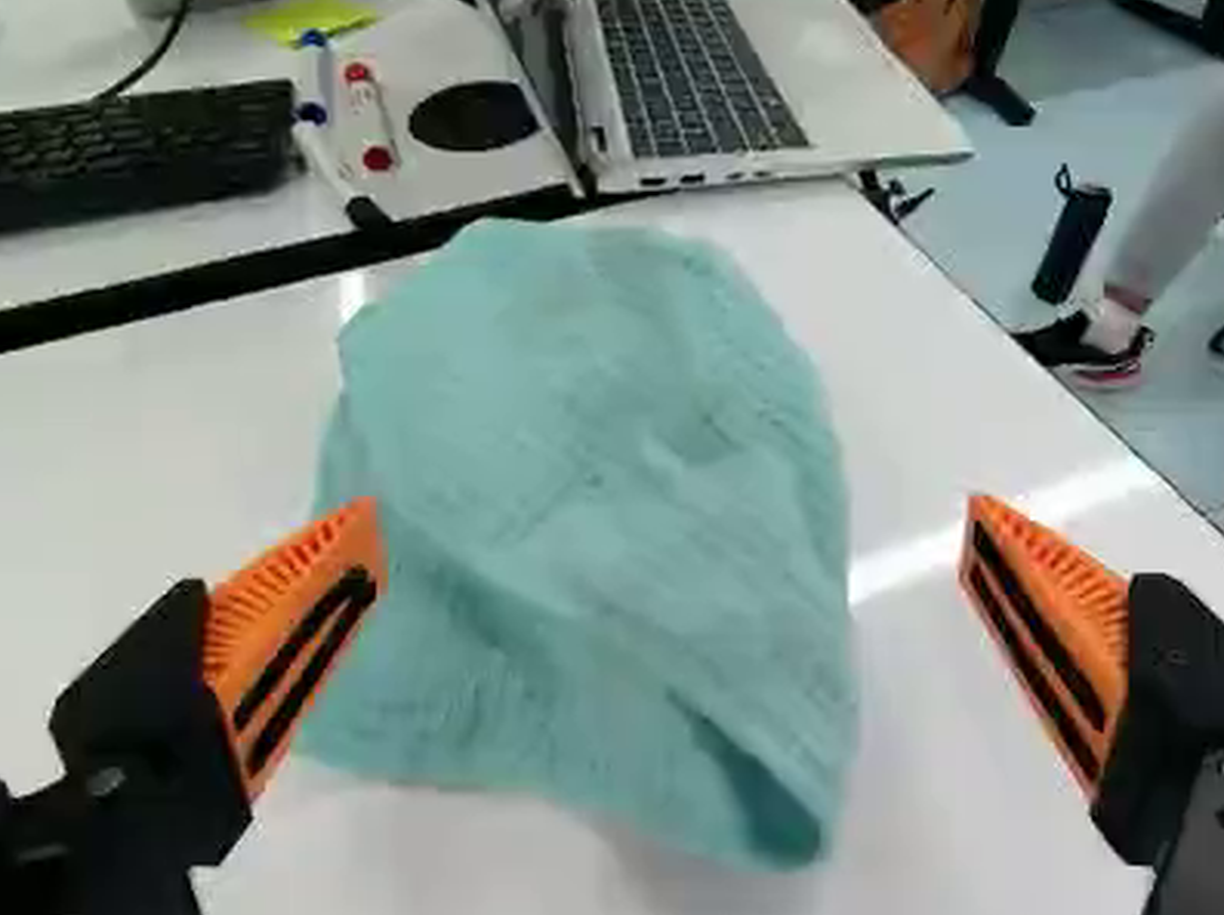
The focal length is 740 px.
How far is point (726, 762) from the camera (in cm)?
19.0
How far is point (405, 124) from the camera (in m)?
0.475
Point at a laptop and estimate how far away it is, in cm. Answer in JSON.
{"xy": [673, 78], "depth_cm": 48.5}
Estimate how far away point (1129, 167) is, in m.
1.871
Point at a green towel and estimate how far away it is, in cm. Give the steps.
Pixel: (584, 429)
Edge pixels: (576, 805), (606, 229)
Size in the image = sqrt((606 - 576)**2 + (805 - 229)**2) = 577 px
True size ~ 20.5 cm
Depth = focal length * true size / size in the image = 740 * 20.5 / 577 = 26.3 cm
